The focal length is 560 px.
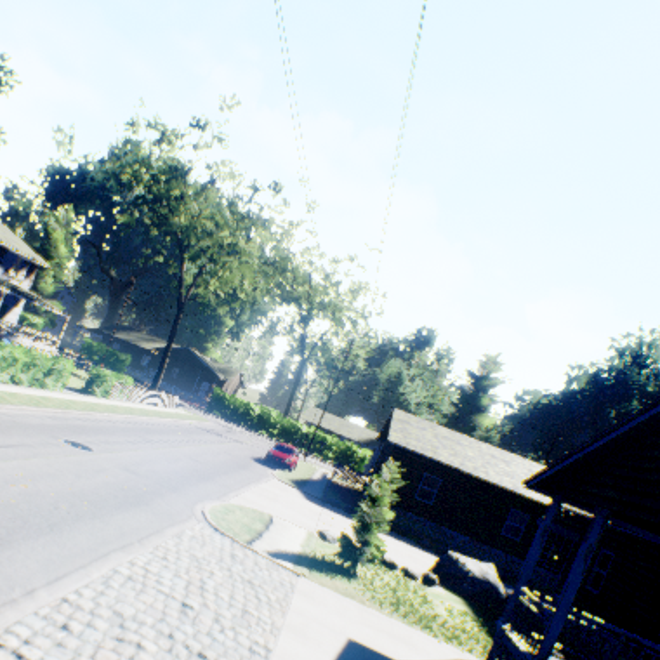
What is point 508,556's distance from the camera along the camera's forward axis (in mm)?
31474

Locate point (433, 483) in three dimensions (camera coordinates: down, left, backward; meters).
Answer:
(11.65, -7.53, -41.88)

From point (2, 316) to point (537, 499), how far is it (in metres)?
46.0

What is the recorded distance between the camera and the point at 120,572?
9184 millimetres

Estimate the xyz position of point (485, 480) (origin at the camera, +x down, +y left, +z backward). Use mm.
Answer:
(8351, -8299, -31055)

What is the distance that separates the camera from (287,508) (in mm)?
22875

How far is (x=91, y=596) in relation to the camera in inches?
308

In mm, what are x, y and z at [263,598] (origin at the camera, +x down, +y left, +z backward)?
(5728, 1410, -11104)

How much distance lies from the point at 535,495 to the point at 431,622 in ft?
60.9

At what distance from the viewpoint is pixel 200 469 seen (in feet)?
77.1

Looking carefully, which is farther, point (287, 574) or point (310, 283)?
point (310, 283)

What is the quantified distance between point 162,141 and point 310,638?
3802cm

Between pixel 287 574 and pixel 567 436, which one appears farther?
pixel 567 436

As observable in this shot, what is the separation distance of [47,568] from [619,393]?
3389 inches

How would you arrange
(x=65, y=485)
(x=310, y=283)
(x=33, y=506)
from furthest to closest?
1. (x=310, y=283)
2. (x=65, y=485)
3. (x=33, y=506)

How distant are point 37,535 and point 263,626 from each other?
4562 mm

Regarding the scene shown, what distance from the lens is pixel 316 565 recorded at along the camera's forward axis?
617 inches

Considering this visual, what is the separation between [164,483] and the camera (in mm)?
17866

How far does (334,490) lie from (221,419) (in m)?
27.5

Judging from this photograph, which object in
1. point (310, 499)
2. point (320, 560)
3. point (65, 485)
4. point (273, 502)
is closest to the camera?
point (65, 485)

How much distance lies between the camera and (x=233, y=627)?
9008mm

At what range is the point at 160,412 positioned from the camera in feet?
133
